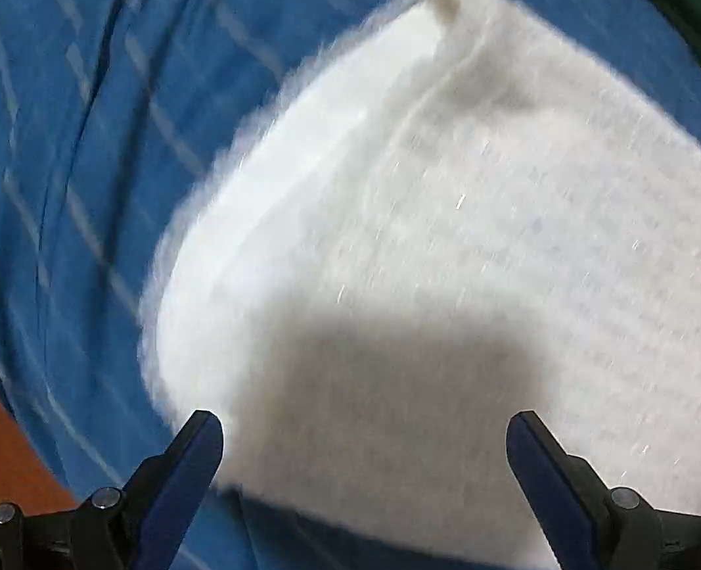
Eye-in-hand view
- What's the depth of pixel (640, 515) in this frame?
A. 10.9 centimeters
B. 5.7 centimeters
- B. 5.7 centimeters
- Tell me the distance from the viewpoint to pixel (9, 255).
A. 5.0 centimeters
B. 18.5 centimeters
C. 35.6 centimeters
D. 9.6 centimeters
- B. 18.5 centimeters
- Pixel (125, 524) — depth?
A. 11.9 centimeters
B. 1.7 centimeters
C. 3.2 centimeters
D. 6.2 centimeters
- D. 6.2 centimeters
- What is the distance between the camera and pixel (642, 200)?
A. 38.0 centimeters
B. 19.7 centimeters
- B. 19.7 centimeters
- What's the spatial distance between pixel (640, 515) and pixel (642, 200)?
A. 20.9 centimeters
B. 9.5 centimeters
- A. 20.9 centimeters
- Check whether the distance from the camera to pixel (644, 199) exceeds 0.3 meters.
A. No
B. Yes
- A. No
